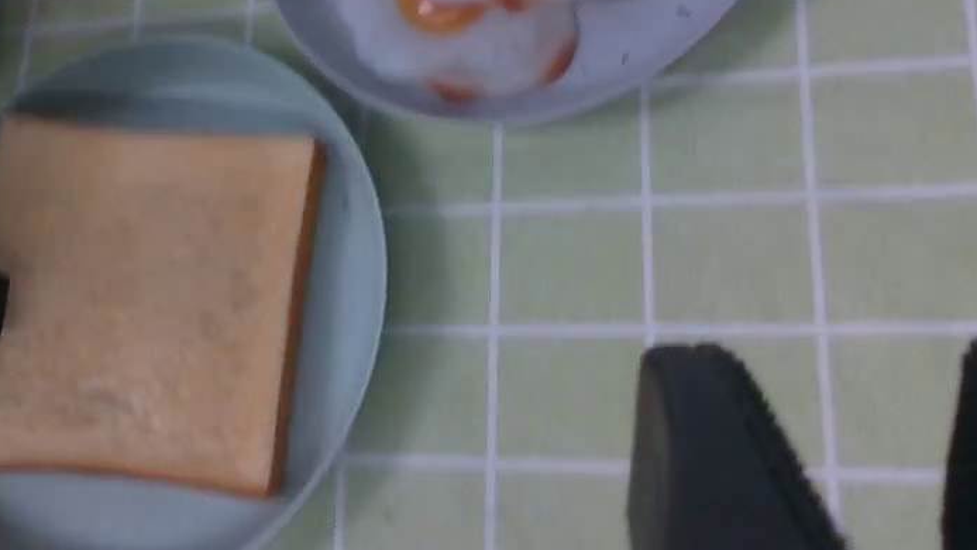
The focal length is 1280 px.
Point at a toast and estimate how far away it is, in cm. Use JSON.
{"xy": [150, 224], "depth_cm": 43.5}
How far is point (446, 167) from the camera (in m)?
0.426
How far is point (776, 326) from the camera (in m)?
0.373
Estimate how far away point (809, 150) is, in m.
0.387
